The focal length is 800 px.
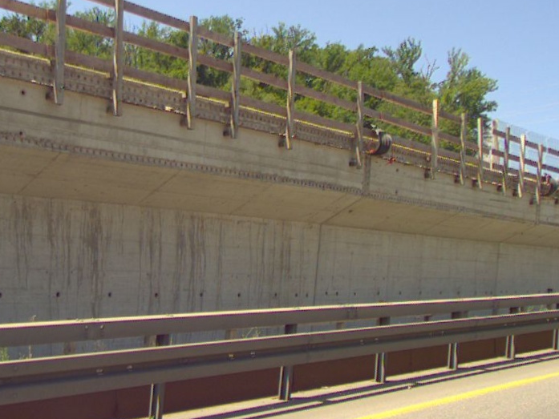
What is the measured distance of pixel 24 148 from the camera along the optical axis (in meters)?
10.3

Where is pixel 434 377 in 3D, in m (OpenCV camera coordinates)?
(1.89, 2.06, 10.69)

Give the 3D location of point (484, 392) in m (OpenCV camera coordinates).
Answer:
(2.20, 1.98, 9.54)

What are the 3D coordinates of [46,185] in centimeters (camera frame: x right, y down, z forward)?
(-341, -36, 1142)

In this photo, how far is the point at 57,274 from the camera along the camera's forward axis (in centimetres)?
1188

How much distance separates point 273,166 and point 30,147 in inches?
215

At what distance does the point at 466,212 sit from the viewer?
21.7 metres

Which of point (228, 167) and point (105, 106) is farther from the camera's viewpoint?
point (228, 167)

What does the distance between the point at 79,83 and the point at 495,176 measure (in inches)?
569

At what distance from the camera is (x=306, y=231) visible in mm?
17423

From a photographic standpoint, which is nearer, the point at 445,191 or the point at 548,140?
the point at 445,191

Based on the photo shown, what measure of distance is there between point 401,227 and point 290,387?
11.3m

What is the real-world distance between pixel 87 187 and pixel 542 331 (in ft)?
29.6

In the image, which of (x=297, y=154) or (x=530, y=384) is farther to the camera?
(x=297, y=154)

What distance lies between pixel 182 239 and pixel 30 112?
4705 mm

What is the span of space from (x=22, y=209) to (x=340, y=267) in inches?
350

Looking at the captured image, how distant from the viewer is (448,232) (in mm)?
22937

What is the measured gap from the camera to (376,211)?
1876cm

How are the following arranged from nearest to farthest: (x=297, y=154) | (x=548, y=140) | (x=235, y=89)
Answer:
1. (x=235, y=89)
2. (x=297, y=154)
3. (x=548, y=140)

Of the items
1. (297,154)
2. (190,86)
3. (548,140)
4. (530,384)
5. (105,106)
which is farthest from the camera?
(548,140)

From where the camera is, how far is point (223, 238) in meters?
15.2

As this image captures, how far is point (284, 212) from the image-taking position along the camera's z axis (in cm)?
1647

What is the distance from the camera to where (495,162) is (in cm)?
2253
